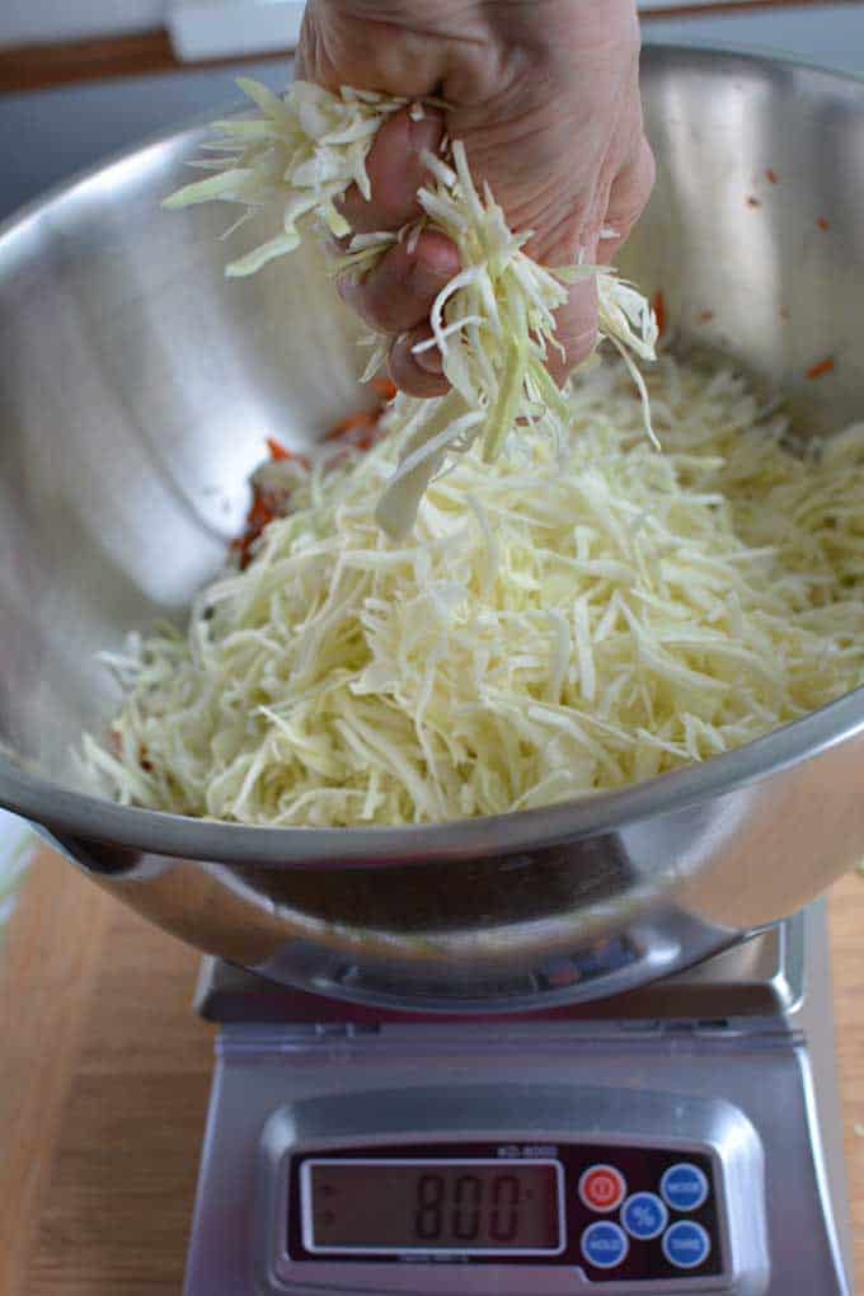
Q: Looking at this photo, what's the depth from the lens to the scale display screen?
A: 50.2cm.
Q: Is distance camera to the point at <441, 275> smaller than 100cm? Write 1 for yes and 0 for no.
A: 1
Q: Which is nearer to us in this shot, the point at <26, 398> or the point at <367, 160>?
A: The point at <367, 160> is closest.
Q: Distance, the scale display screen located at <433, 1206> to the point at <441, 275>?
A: Best guess: 23.7cm.
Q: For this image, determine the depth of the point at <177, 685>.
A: The point at <177, 685> sits about 60.6cm away.
